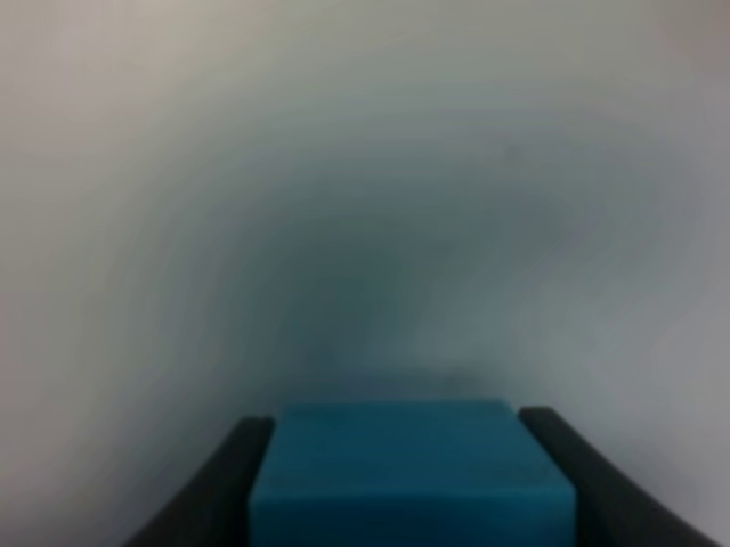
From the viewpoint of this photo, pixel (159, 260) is 135 millimeters away.
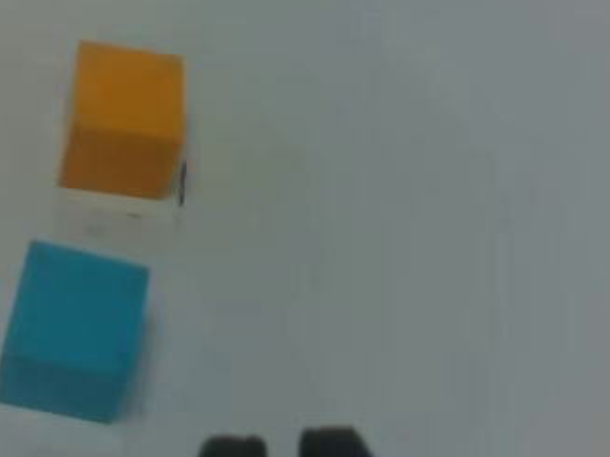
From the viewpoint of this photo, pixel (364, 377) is 427 millimeters away.
